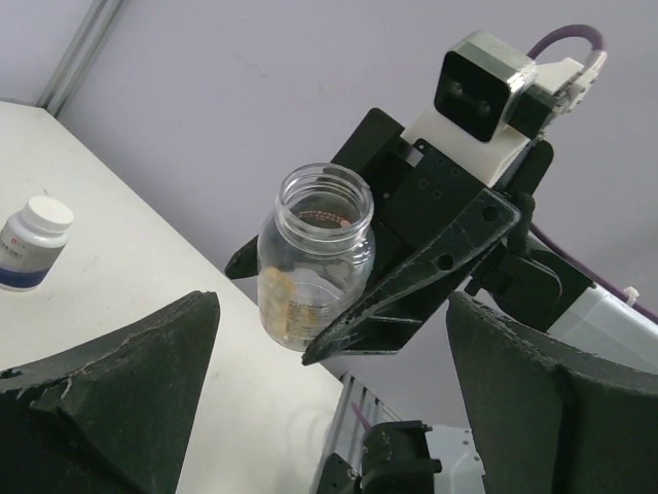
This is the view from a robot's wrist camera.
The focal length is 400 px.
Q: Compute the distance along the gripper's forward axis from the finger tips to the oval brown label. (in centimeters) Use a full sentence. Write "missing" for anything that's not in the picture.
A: missing
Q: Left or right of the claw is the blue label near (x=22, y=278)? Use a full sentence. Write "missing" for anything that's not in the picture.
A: From the hand's current position, the blue label near (x=22, y=278) is to the left.
